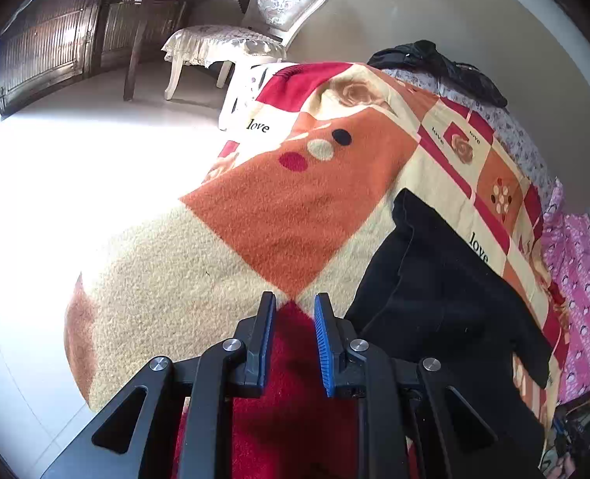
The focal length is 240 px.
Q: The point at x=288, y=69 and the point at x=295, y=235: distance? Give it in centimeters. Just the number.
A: 48
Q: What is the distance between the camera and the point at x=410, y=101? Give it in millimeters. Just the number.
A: 553
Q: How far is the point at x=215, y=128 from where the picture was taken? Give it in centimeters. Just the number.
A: 108
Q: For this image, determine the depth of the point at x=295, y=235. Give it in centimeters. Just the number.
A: 17
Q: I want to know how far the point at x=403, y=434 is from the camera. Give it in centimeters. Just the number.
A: 4
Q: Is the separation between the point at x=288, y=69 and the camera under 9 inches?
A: no
